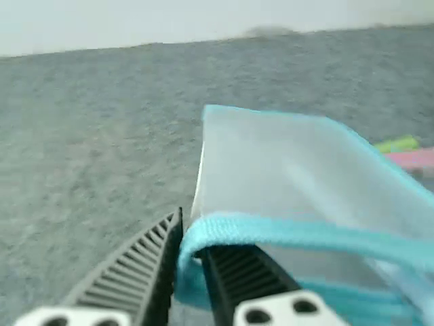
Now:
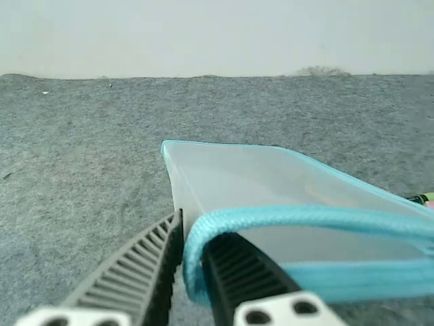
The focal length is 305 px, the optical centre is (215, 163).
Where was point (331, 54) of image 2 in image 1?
[282, 14]
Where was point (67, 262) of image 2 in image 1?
[14, 254]
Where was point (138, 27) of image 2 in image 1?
out of view
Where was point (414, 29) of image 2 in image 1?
out of view
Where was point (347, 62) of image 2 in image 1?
[298, 22]
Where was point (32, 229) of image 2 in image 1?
out of view
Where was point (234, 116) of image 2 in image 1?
[186, 85]
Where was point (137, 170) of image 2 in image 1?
[86, 151]
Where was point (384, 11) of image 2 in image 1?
out of view
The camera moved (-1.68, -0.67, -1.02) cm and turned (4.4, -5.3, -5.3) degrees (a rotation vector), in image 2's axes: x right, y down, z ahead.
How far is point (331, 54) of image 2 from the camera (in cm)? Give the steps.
Match in image 1: (282, 14)
Lens distortion: small
Without the rotation = (282, 14) rotated by (-4.4, 5.3, 5.3) degrees = (322, 46)
Parallax in x = 322 - 331 = -9 px, too small to triangulate
Estimated depth: about 42.5 cm
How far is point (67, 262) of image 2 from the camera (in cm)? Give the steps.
Match in image 1: (14, 254)
Lens distortion: small
Without the rotation = (14, 254) rotated by (-4.4, 5.3, 5.3) degrees = (40, 257)
Parallax in x = 40 - 67 = -27 px
Pixels from centre = 40 - 215 = -175 px
Depth = (focal length * move right - pixels from centre * move ahead) / parallax = (305 * (-1.68) - (-175) * (-1.02)) / (-27) = (-512.4 - 178.5) / (-27) = -690.9 / (-27) = 25.6 cm
